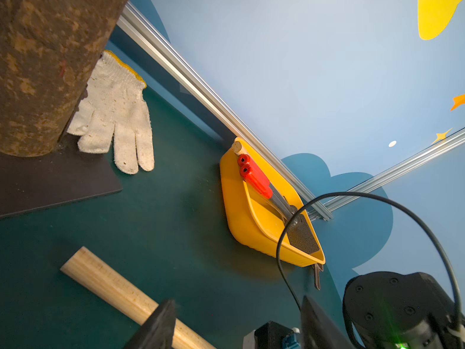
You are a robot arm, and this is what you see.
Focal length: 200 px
What is the depth gap between the gripper fingertips and the yellow-orange storage box at pixel (234, 215), along the approach direction only, in millimeters? Answer: around 216 mm
How far is the brown trunk at pixel (35, 70) beyond where the jaws currently end, along the gripper axis, in millimeters? Answer: around 81 mm
Right or left: which way to slide the gripper toward the brown trunk at pixel (35, 70)? Answer: left
vertical offset of the brown trunk at pixel (35, 70) from the tool axis in the tool frame, in millimeters? Answer: 93 mm up
